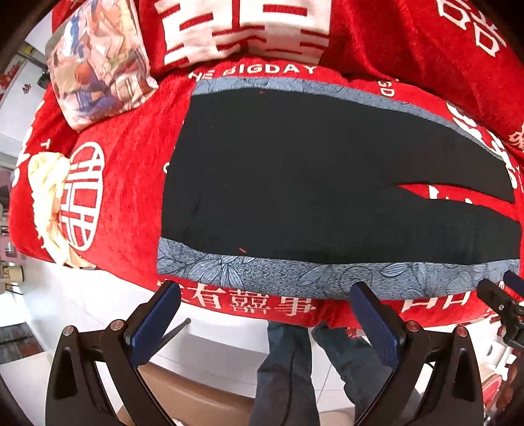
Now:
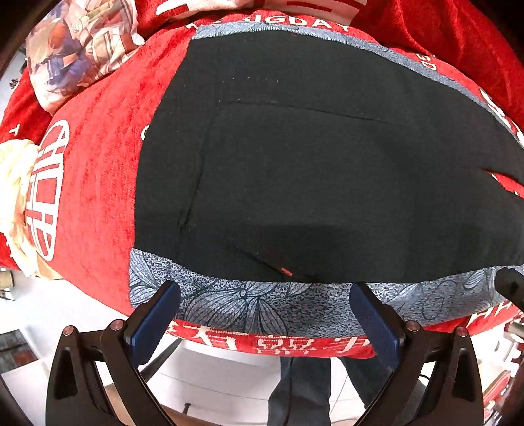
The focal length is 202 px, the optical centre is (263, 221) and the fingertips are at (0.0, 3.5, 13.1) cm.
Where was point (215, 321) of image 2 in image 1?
[205, 277]
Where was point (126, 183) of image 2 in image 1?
[156, 199]
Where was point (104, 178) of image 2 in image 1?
[140, 194]
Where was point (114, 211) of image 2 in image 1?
[147, 216]
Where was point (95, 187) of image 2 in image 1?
[132, 200]
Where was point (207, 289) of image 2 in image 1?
[201, 259]
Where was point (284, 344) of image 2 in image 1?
[248, 302]
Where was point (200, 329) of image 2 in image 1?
[197, 289]
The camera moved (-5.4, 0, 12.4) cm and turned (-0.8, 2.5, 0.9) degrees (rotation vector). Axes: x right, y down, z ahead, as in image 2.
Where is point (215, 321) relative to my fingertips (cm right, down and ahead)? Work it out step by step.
Match in image 1: (205, 277)
Lens distortion: too large to triangulate
Estimated depth ≈ 13.8 cm
Right of the camera ≈ -3.6 cm
Down from the camera ≈ 7.6 cm
Offset = (right, down, depth) - fingertips = (-3.6, 7.6, 13.8) - (0.0, 3.5, 13.1) = (-3.6, 4.1, 0.7) cm
Between the fingers? no
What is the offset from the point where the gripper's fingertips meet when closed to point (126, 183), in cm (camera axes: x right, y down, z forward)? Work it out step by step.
Match in image 1: (156, 199)
Lens distortion: too large to triangulate
Estimated depth ≈ 16.4 cm
Right of the camera ≈ -13.5 cm
Down from the camera ≈ -3.7 cm
Offset = (right, down, depth) - fingertips = (-13.5, -3.7, 16.4) - (0.0, 3.5, 13.1) = (-13.5, -7.2, 3.3) cm
Between the fingers? no
